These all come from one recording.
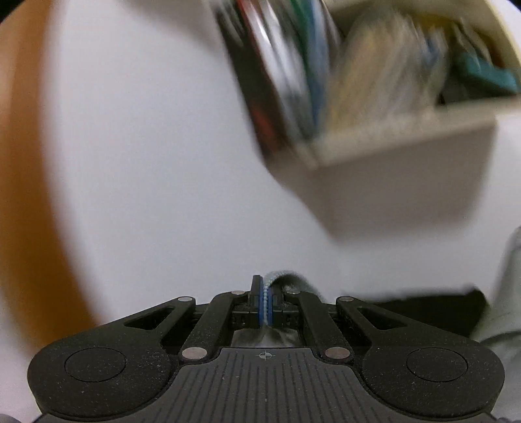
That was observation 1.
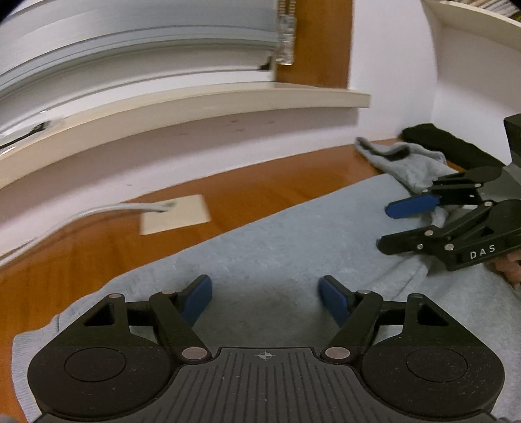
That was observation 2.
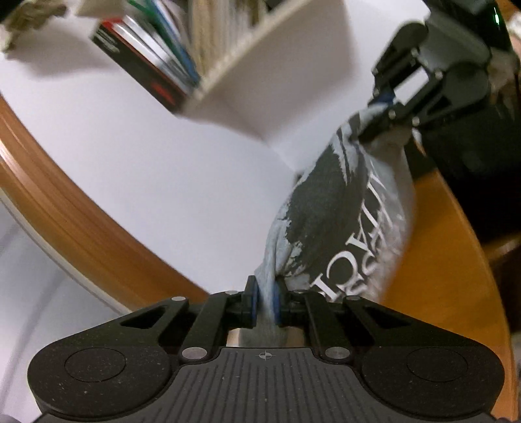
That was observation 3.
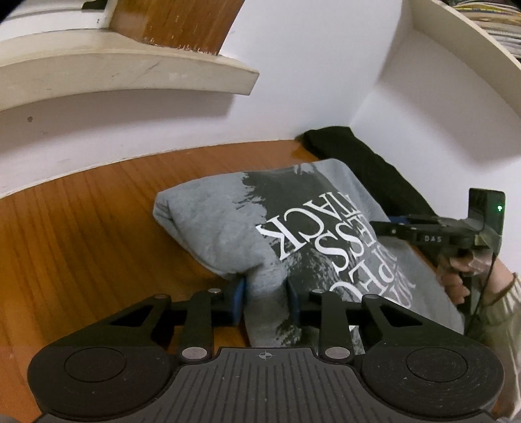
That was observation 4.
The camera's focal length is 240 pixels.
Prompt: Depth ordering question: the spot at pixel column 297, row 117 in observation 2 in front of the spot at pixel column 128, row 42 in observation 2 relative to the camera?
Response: no

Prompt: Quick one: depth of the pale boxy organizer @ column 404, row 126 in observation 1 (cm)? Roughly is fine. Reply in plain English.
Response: About 32 cm.

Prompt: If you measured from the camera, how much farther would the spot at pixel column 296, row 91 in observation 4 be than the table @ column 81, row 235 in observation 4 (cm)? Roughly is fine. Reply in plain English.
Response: 17 cm behind.

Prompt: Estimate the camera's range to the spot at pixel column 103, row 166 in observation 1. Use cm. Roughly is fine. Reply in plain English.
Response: It's 15 cm away.

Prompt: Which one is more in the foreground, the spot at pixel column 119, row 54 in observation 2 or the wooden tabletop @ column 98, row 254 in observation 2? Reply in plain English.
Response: Closer: the wooden tabletop @ column 98, row 254 in observation 2

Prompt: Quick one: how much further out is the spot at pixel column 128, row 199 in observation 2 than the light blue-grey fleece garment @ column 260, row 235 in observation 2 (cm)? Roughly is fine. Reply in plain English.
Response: About 5 cm.

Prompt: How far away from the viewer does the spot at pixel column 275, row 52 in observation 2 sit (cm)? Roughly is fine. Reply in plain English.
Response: Approximately 34 cm.

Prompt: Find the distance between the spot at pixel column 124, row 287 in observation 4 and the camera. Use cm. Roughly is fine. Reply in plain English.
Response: Its depth is about 14 cm.

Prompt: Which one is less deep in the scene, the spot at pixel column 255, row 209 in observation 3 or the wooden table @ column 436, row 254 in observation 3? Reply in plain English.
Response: Closer: the wooden table @ column 436, row 254 in observation 3

